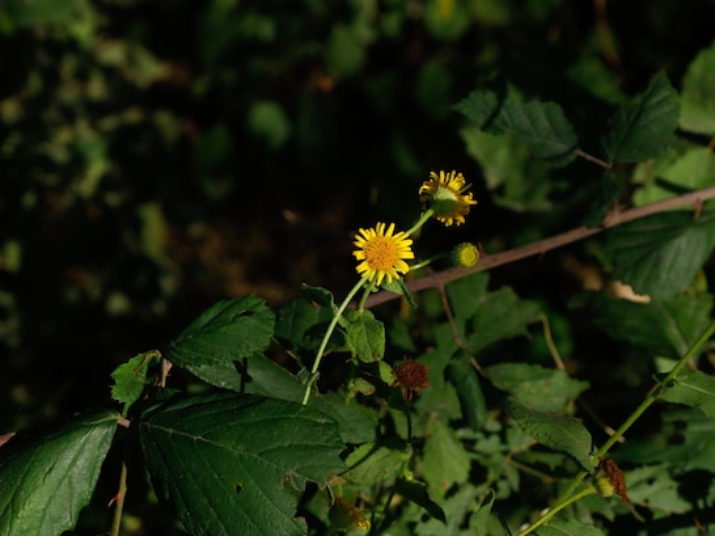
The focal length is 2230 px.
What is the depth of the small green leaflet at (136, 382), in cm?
79.4
